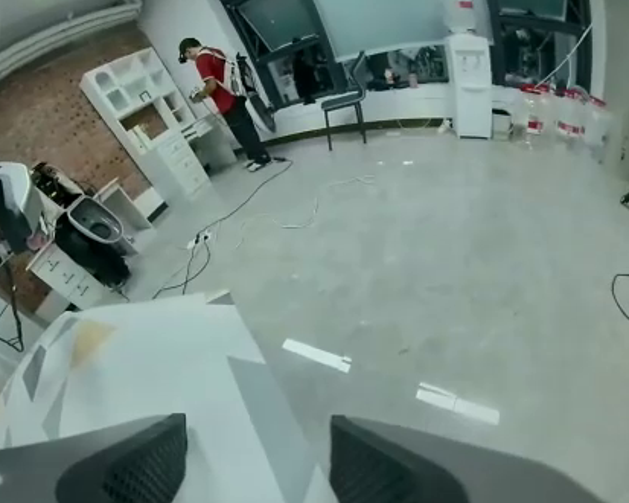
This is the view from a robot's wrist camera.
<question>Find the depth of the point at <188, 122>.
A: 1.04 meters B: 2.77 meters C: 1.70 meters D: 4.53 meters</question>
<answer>B: 2.77 meters</answer>
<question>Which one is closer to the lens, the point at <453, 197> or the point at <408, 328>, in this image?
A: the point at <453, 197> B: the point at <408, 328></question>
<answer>B: the point at <408, 328></answer>
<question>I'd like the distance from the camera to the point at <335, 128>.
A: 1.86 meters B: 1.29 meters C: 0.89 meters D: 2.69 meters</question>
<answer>D: 2.69 meters</answer>
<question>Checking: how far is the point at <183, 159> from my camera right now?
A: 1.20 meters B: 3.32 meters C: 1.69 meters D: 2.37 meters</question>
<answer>D: 2.37 meters</answer>
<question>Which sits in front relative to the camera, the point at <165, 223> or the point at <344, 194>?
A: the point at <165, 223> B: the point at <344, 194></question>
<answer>B: the point at <344, 194></answer>
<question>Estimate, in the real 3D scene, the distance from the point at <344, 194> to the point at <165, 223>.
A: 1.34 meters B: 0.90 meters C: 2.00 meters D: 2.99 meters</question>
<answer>C: 2.00 meters</answer>
